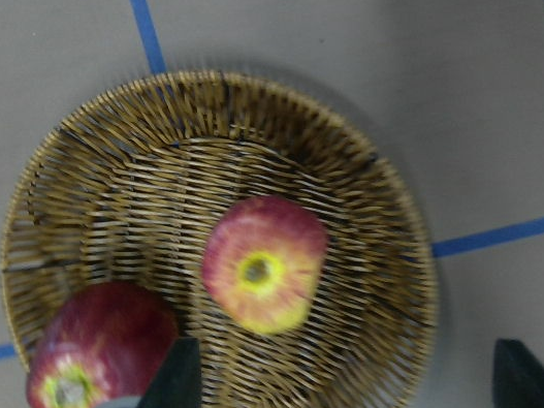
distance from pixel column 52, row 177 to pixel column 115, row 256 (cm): 6
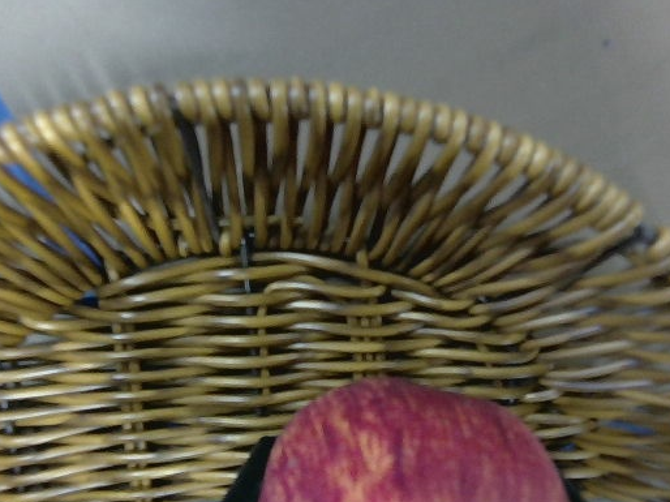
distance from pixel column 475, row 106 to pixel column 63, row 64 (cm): 11
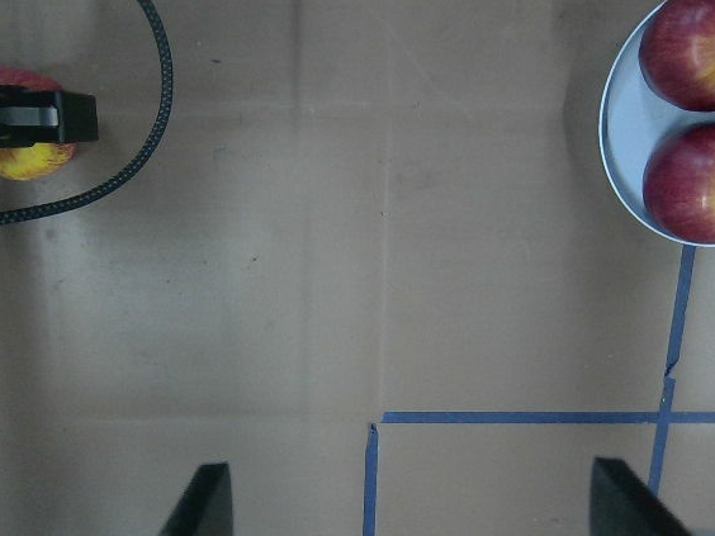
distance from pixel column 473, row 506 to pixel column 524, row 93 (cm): 34
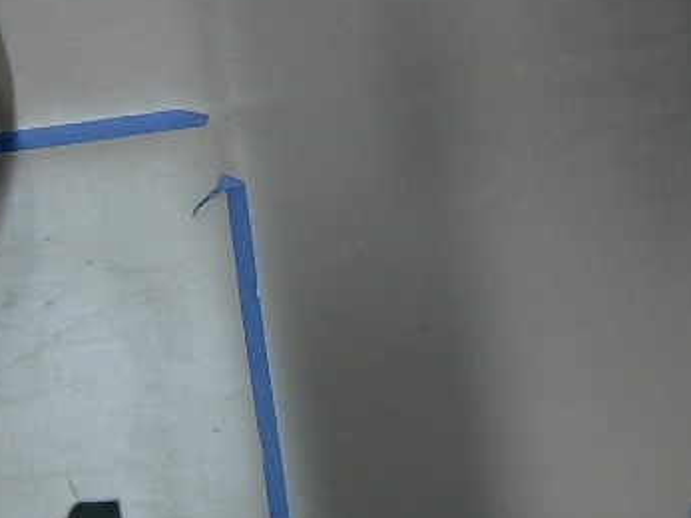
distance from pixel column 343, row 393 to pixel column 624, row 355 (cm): 15
